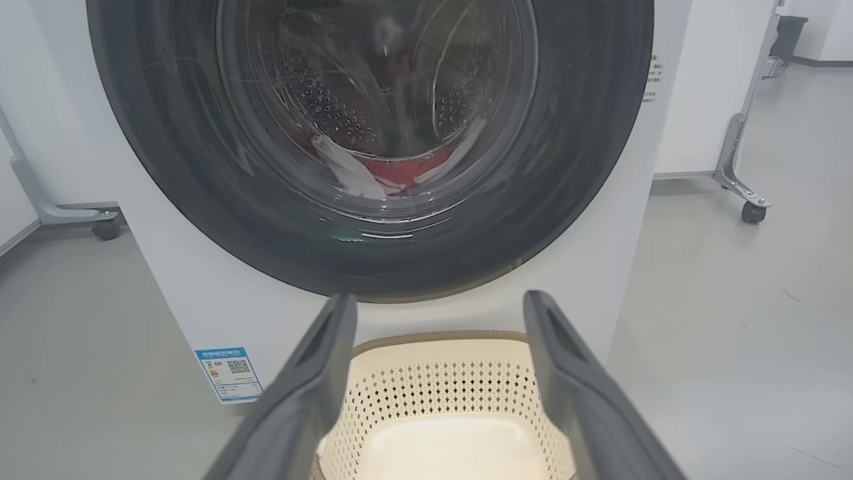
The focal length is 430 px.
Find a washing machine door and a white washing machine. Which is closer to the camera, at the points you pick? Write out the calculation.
Washing machine door: pixel (590, 96), depth: about 35.1 cm
White washing machine: pixel (221, 315), depth: about 47.2 cm
Depths: 35.1 < 47.2
Closer to the camera: washing machine door
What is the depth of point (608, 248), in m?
0.462
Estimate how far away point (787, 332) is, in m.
0.653
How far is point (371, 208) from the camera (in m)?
0.427
